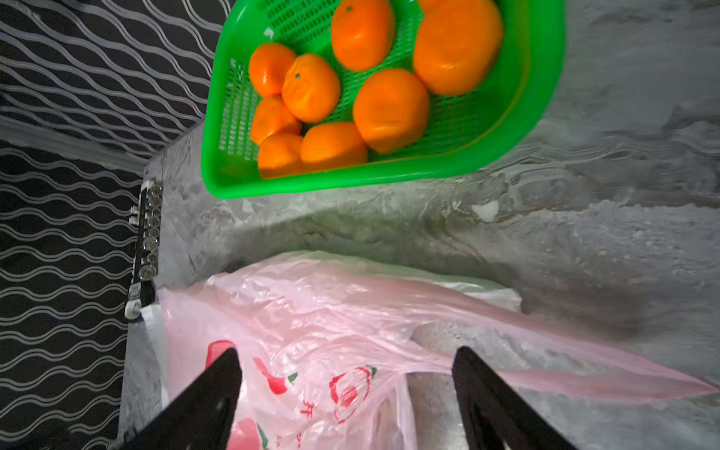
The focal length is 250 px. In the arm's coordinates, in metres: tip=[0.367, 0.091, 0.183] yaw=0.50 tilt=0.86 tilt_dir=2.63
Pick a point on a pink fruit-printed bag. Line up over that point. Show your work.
Pink fruit-printed bag: pixel (311, 311)
Going straight down, the gripper lands at: (426, 327)
Error right in the picture: about -0.096 m
Error up in the picture: about 0.007 m
Picture right, in the arm's axes = (cos(yaw), sin(yaw)) = (cos(0.50), sin(0.50)) = (0.878, 0.479)
Picture up, in the arm's axes = (-sin(yaw), cos(yaw)) = (-0.479, 0.878)
Move = error right * picture right + error up * picture up = -0.096 * (0.878, 0.479) + 0.007 * (-0.479, 0.878) = (-0.088, -0.040) m
Target = tip + move = (0.367, 0.091) + (-0.088, -0.040) = (0.279, 0.051) m
Length of the move = sqrt((-0.088)^2 + (-0.040)^2) = 0.097 m
Already lined up (within 0.02 m)? 0.097 >= 0.02, so no
